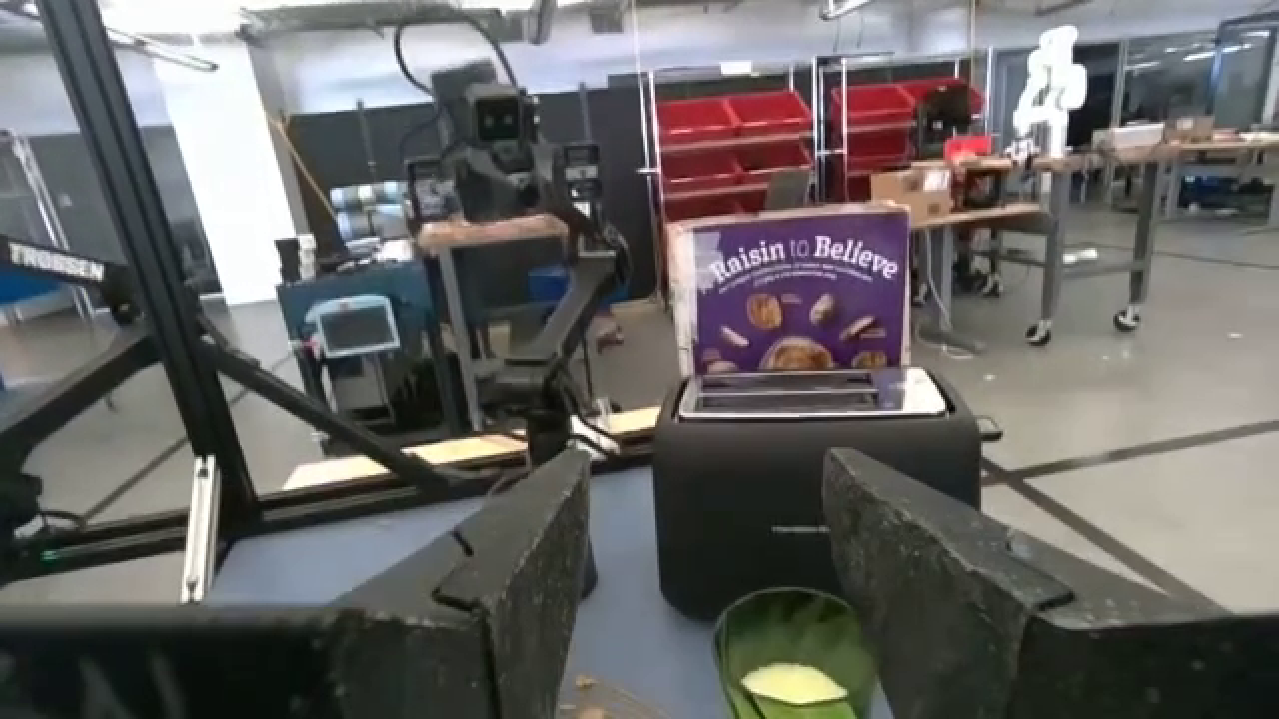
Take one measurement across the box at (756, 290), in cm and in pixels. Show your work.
Actual span ≈ 20.7 cm
Endpoints: (673, 294), (908, 284)
Apparent span = sqrt((908 - 673)^2 + (294 - 284)^2) = 235 px
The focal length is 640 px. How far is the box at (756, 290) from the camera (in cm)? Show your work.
Depth = focal length * actual span / apparent span = 640 * 20.7 / 235 = 56.4 cm
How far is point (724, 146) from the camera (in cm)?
389.7
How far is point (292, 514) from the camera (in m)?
0.739
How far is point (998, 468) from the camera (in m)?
2.177
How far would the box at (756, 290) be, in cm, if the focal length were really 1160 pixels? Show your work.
Depth = focal length * actual span / apparent span = 1160 * 20.7 / 235 = 102.2 cm
